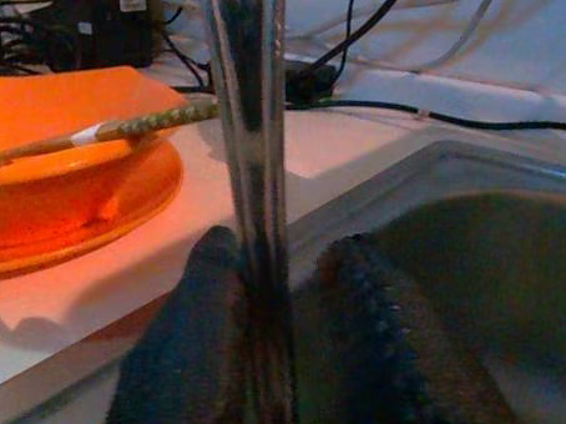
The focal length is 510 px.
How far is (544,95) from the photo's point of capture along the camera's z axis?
0.422 meters

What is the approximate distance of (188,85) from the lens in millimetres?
565

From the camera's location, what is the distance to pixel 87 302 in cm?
21.7

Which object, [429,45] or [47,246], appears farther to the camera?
[429,45]

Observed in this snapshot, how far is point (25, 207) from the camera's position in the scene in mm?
208

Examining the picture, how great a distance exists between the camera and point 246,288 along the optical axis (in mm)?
86

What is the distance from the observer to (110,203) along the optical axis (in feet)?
0.840

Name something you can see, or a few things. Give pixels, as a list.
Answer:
- white band (84,137)

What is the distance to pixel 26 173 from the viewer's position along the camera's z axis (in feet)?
0.616

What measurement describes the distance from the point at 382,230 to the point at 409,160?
3.97 inches

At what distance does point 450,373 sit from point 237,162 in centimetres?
4.3

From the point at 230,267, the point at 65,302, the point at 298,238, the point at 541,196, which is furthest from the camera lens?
the point at 541,196

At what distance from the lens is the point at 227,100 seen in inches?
3.02

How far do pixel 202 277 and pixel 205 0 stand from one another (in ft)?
0.142

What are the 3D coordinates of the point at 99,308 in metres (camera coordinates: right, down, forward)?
(-0.081, 0.042, 0.214)

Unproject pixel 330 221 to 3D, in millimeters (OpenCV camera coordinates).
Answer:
(27, 5, 293)

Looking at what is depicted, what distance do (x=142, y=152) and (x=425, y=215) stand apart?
0.633ft

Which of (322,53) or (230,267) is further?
(322,53)
